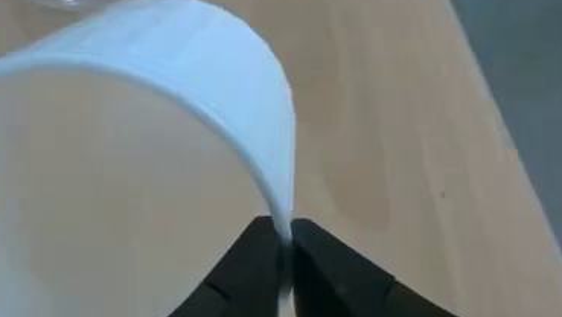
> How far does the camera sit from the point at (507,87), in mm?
About 1274 mm.
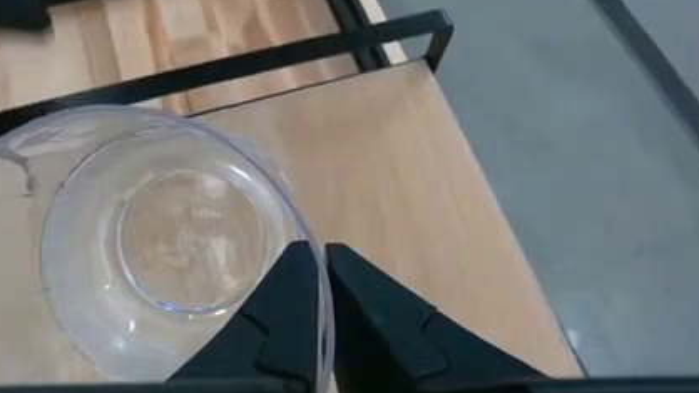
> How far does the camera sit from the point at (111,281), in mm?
About 151 mm.
